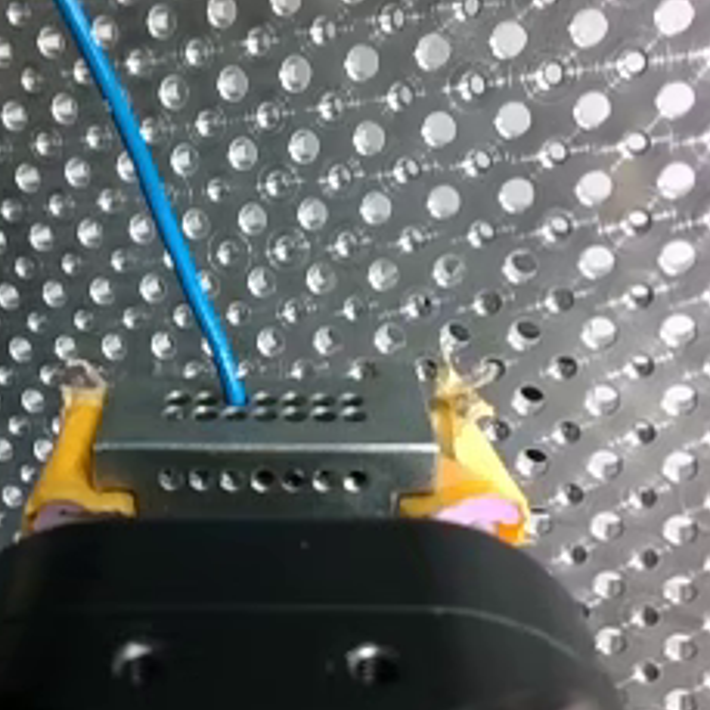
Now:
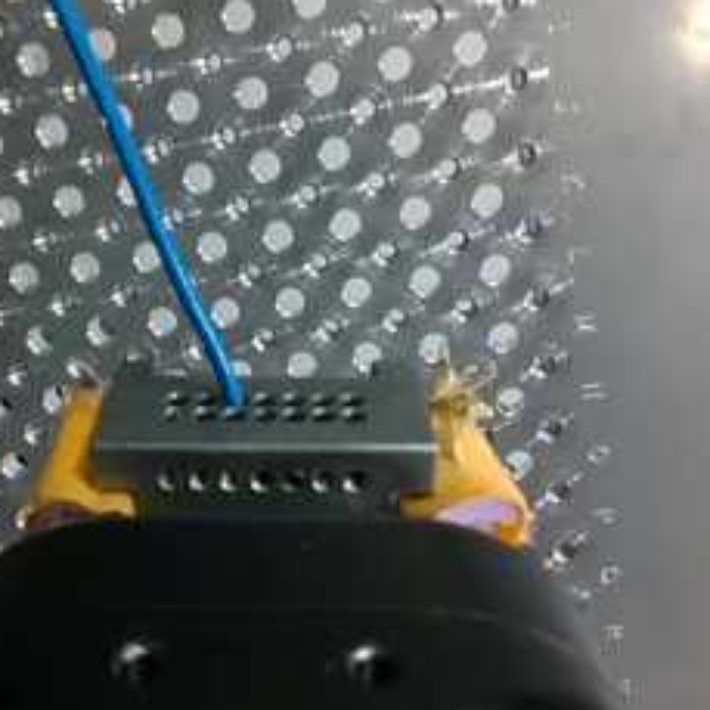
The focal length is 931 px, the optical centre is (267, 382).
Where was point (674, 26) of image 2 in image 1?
out of view
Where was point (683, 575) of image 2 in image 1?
out of view
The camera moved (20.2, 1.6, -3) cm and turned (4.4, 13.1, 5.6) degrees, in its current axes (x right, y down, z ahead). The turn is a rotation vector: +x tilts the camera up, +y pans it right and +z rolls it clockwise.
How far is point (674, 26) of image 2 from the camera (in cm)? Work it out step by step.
In image 1: out of view, so can't triangulate
Depth ≈ 27.0 cm
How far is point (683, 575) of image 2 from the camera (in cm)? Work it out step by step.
In image 1: out of view, so can't triangulate
Depth ≈ 32.0 cm
